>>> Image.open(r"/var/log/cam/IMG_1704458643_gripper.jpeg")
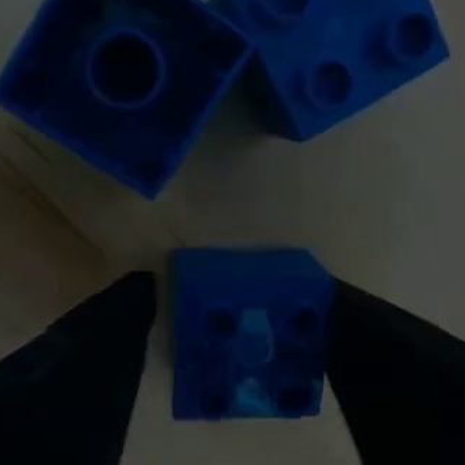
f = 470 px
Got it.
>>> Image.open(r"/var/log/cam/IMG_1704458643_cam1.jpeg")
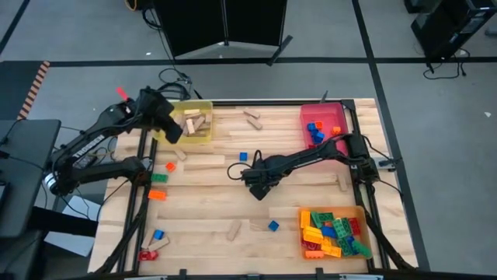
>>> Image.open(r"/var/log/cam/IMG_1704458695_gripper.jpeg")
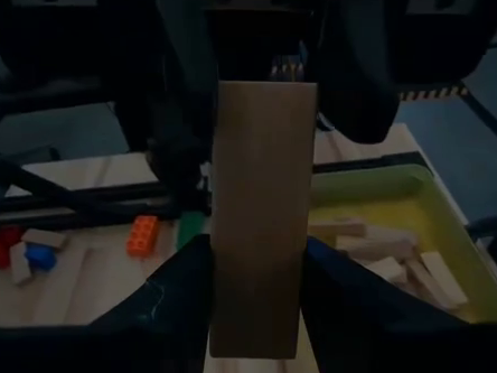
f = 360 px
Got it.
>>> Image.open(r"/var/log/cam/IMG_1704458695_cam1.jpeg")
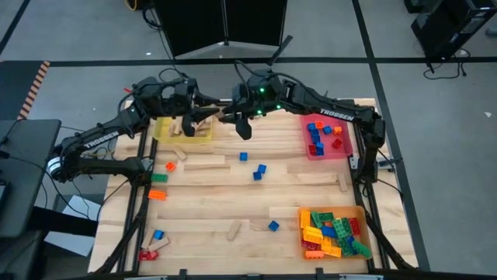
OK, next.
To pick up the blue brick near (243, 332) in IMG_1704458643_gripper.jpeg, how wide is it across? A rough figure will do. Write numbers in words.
One inch.
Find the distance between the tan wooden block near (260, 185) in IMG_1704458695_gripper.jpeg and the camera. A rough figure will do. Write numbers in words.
Four inches.
